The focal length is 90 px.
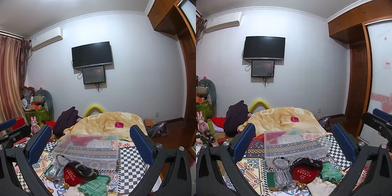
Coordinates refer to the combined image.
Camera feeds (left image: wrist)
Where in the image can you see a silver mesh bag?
(55, 170)

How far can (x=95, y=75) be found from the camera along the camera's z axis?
62.74 inches

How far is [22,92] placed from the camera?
1.65 m

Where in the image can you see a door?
(190, 84)

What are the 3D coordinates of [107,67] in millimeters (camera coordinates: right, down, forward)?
(175, -544, 1620)

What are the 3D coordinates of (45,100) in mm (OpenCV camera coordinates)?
(-1064, 41, 1704)

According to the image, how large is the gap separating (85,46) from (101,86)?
2.666 ft

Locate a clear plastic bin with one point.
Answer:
(88,149)

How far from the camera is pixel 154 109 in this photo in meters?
1.63

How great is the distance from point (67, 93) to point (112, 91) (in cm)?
87.7

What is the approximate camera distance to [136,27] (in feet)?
4.58

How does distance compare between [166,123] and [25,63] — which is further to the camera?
[25,63]

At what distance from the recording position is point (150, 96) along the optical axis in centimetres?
159.9

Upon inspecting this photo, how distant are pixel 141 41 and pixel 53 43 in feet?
6.07

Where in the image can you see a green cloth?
[96,186]

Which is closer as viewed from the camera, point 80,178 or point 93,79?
point 80,178

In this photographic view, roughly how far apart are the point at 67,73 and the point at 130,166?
1.78m

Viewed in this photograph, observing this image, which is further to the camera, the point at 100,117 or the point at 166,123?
the point at 166,123

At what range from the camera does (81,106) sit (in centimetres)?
179.7

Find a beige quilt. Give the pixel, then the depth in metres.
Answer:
(108, 122), 0.904 metres

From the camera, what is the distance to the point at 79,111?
5.969ft

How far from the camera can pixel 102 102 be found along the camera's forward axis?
5.687ft
